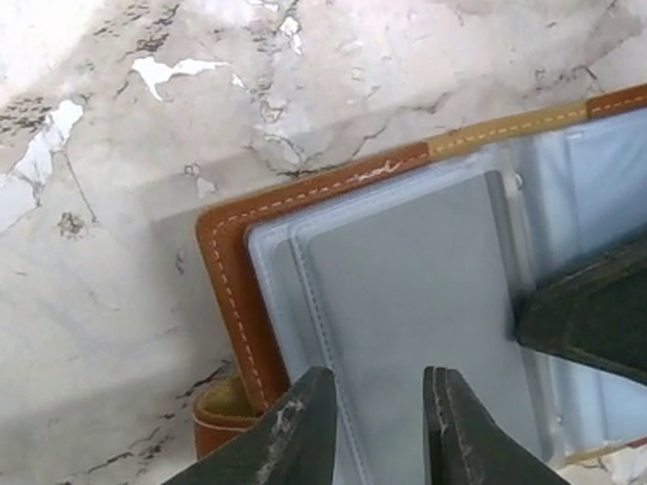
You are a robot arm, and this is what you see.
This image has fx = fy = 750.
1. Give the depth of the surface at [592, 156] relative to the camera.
7.0 in
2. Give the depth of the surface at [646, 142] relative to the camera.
7.0 in
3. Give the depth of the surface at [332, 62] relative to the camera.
7.6 in
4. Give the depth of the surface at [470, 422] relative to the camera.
4.2 in
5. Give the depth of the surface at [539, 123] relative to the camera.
7.2 in
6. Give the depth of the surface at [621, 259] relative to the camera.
6.7 in
